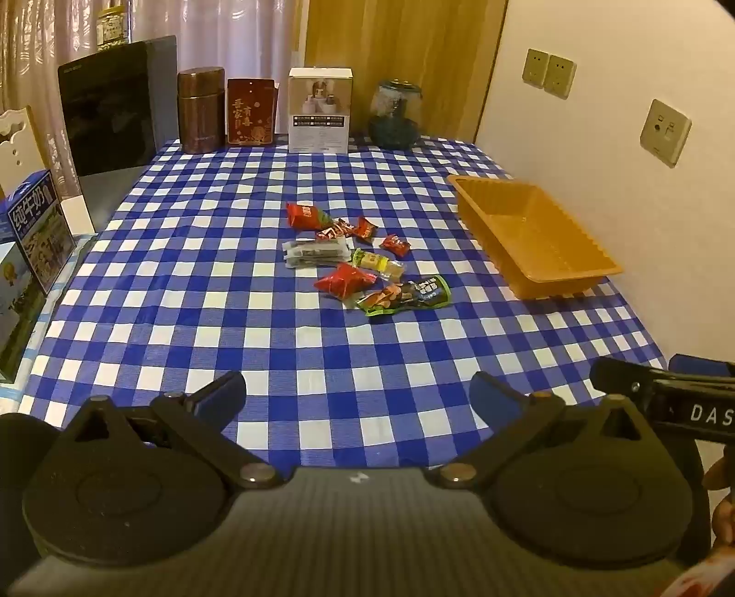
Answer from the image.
How much further away from here is the red tin at (250, 112) than the grey packet at (314, 253)?
A: 8.9 inches B: 4.9 inches
Answer: A
How much further away from here is the black box at (114, 105) than pixel (489, 368)?
A: 25.0 inches B: 13.0 inches C: 6.8 inches D: 3.5 inches
Answer: B
How much further away from here is the white carton at (319, 110) than the wall at (620, 137)?
A: 4.5 inches B: 8.9 inches
Answer: B
How far is the green packet at (407, 294) from me, looking through this camera?
A: 9.3 inches B: 3.3 inches C: 15.7 inches D: 5.5 inches
Answer: C
Order the empty orange tray at (535, 237) and pixel (638, 335) by distance to the camera: which is closest?
A: the empty orange tray at (535, 237) B: pixel (638, 335)
Answer: B
